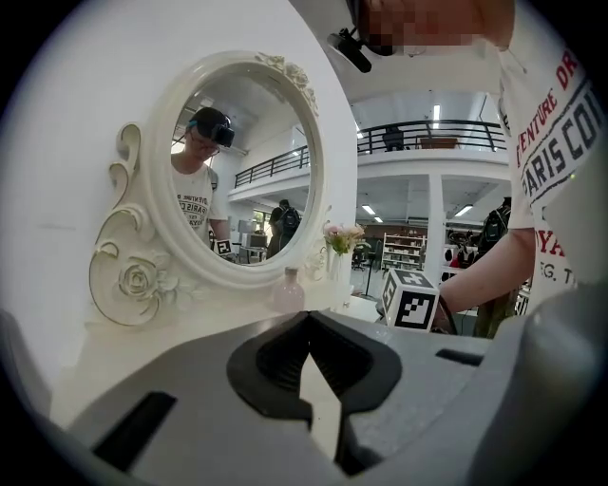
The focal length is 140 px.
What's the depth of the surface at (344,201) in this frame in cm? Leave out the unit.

76.3

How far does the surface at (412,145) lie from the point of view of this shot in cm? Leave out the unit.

245.9

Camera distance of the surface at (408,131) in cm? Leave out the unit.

237.0

